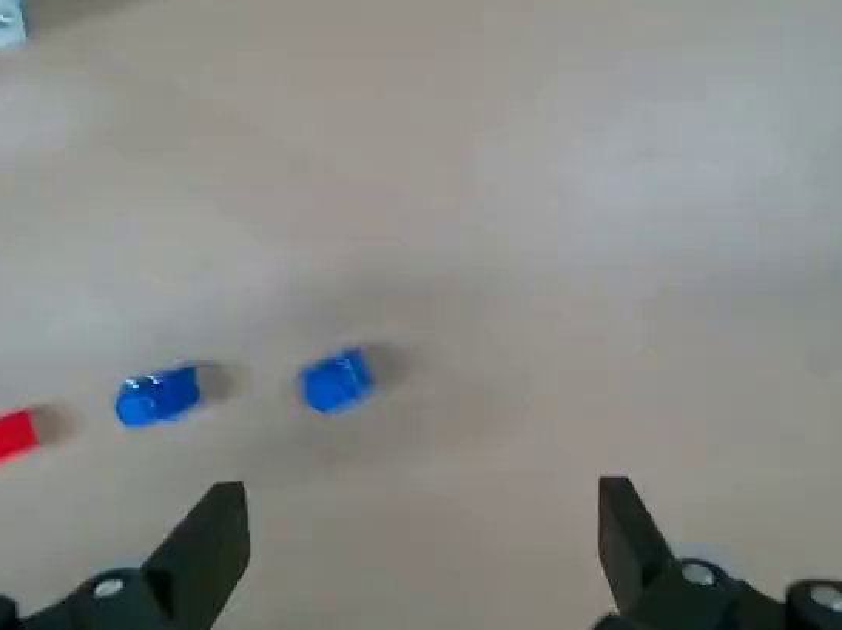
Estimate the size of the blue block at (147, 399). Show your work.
Real size ≈ 5.5 cm
Endpoints: (116, 407), (198, 387)
Size in the image = √((198 - 116)² + (407 - 387)²) = 84 px
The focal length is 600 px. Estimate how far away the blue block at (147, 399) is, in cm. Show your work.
Distance from the camera = focal length · real size / size in the image = 600 · 5.5 / 84 = 39.3 cm
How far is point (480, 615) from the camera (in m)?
0.436
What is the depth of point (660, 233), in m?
0.418
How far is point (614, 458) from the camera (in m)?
0.428
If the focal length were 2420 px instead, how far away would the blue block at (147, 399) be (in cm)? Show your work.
Distance from the camera = focal length · real size / size in the image = 2420 · 5.5 / 84 = 158.5 cm
